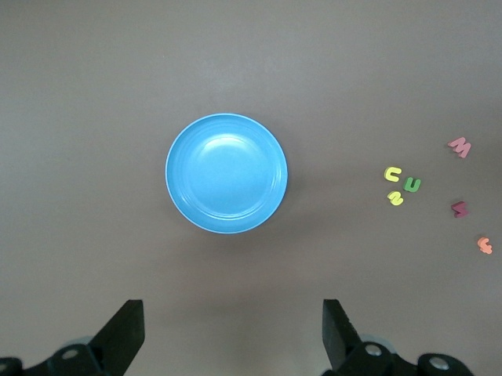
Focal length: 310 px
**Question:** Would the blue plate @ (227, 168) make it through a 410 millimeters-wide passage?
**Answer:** yes

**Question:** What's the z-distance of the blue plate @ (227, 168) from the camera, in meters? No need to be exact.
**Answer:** The blue plate @ (227, 168) sits about 0.51 meters away.

